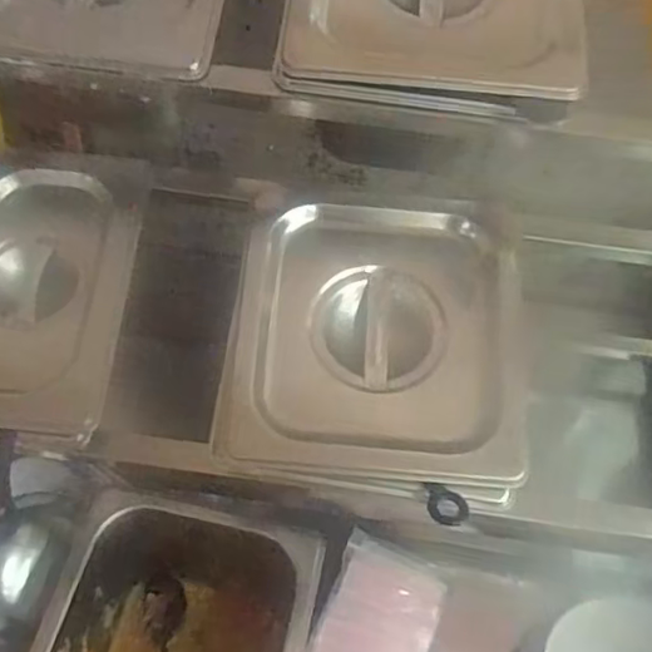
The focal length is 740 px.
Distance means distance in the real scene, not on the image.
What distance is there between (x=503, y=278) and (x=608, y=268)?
36.2 centimetres

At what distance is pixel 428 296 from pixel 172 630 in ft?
1.00

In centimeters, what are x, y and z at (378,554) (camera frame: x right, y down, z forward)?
(3.8, 17.3, 56.2)

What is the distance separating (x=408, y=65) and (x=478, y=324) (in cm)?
14.7

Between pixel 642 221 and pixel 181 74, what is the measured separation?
46.7 centimetres

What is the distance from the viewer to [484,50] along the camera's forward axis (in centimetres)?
40.6

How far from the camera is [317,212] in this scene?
43.2 centimetres

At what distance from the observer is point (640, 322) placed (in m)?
0.75

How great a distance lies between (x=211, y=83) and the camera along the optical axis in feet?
1.30

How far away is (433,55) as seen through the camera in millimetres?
405

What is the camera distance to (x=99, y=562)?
1.615 feet

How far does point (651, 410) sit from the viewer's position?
2.418 feet

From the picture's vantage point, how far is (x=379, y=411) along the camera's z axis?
0.41 metres

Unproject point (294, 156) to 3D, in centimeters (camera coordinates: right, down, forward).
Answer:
(-3.0, -15.3, 66.8)

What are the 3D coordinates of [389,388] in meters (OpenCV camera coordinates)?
(0.034, 0.034, 0.412)

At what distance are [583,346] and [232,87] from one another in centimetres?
51.4

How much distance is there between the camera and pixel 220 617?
544mm

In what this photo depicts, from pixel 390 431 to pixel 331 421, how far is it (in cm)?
3.3
